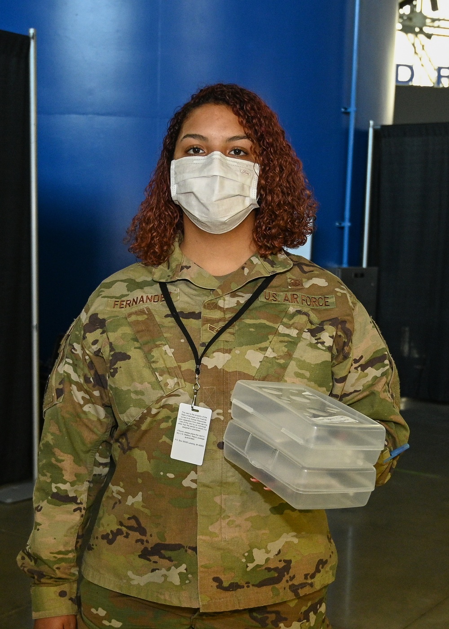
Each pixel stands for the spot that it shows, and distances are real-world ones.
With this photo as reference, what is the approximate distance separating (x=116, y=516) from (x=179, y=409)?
0.76ft

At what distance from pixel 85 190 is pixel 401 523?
9.21 ft

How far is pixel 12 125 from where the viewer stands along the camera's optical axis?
3465 millimetres

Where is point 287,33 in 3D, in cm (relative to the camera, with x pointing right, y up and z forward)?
(46, 205, 495)

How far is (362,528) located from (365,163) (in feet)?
12.5

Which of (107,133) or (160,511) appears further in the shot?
(107,133)

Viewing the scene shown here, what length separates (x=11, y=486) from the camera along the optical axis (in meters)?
3.73

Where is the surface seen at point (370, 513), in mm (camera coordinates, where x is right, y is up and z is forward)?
(784, -1068, 3646)

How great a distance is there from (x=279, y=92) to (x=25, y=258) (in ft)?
7.94

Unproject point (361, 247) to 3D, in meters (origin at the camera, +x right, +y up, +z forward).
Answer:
(1.28, 0.62, 6.35)

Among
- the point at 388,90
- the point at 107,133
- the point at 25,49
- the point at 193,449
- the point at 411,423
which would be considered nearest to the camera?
the point at 193,449

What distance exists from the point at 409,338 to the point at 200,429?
5.34 metres

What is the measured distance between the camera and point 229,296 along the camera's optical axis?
1.33 metres

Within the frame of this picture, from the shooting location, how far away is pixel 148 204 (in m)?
1.54

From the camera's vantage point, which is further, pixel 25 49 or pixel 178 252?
pixel 25 49

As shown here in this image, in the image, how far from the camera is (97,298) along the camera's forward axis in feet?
4.37

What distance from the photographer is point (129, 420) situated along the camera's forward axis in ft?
4.12

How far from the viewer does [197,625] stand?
1210mm

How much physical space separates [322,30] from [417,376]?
3.12m

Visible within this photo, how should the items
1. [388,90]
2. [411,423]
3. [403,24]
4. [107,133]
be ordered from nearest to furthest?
[107,133], [411,423], [388,90], [403,24]

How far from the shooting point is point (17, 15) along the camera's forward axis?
4.18 m

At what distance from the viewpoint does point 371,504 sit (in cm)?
380

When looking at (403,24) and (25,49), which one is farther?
(403,24)
